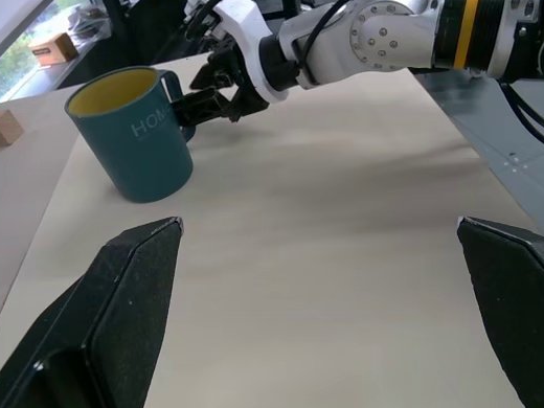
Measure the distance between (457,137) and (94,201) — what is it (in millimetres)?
334

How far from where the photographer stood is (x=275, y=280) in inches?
10.90

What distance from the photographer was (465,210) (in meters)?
0.289

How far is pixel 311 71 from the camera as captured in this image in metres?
0.339

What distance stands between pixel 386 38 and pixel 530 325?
10.49 inches

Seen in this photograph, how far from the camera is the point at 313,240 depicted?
0.973 feet

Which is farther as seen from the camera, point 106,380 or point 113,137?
point 113,137

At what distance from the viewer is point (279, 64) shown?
33.8 cm

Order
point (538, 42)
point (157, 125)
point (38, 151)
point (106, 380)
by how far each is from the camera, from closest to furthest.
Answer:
point (106, 380) < point (538, 42) < point (157, 125) < point (38, 151)

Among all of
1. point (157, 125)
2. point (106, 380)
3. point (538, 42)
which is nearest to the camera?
point (106, 380)

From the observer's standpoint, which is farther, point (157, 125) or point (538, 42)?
point (157, 125)

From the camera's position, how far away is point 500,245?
0.265 feet

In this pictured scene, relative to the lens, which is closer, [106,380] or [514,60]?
[106,380]

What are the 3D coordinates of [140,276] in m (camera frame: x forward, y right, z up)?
(0.075, -0.024, -0.013)

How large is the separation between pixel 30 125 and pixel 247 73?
35.7 centimetres

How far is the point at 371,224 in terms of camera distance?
0.297 m

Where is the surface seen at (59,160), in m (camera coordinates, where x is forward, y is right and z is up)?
(0.463, -0.236, 0.048)

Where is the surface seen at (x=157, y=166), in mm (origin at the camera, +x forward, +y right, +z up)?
(350, -96, 31)

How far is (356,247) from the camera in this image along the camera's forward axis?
0.931 feet

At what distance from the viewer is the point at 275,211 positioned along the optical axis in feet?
1.076

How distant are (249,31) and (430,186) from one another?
0.622 feet

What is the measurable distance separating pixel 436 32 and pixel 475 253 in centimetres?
24.0
